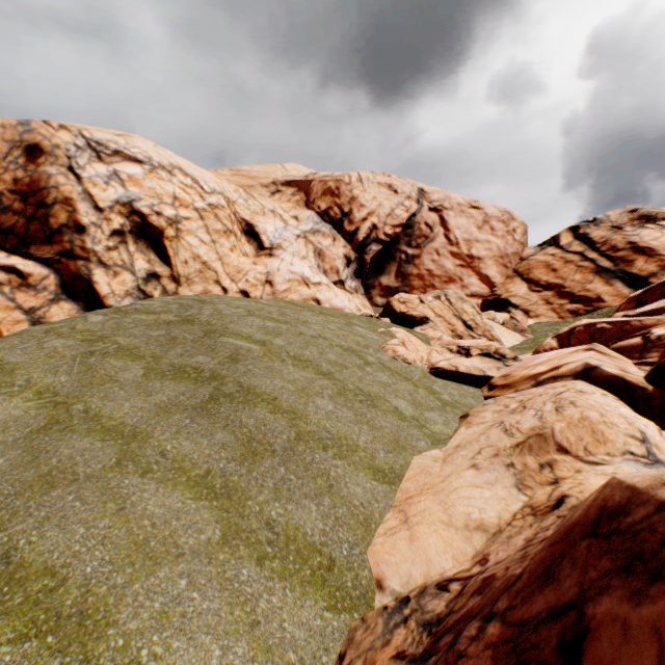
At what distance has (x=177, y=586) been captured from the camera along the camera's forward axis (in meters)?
5.31

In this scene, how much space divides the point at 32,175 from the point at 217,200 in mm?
10204

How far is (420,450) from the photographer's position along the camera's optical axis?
32.9 ft

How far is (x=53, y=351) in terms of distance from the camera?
1270 centimetres

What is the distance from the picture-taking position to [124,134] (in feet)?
78.3

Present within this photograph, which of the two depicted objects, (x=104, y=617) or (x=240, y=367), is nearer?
(x=104, y=617)

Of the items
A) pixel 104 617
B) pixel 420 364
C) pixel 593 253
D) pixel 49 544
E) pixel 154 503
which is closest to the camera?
pixel 104 617

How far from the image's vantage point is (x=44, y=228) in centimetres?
1709

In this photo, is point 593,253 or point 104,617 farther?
point 593,253

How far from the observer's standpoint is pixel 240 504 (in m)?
7.24

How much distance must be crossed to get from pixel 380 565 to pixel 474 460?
11.4 ft

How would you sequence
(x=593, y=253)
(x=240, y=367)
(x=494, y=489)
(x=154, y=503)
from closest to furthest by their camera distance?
1. (x=154, y=503)
2. (x=494, y=489)
3. (x=240, y=367)
4. (x=593, y=253)

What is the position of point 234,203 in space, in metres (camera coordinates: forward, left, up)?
(27.62, 8.16, 10.75)

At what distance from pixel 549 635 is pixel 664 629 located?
3.35 ft

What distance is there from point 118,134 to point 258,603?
93.9 feet

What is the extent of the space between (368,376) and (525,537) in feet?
27.3

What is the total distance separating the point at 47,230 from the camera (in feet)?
56.0

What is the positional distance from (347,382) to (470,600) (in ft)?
28.1

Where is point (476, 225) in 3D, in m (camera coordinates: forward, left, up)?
(38.94, -16.85, 12.47)

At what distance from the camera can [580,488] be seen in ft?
21.1

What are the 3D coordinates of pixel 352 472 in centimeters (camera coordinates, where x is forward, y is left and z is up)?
(846, -52, -356)

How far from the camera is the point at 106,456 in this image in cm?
788

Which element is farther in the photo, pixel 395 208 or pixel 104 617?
pixel 395 208
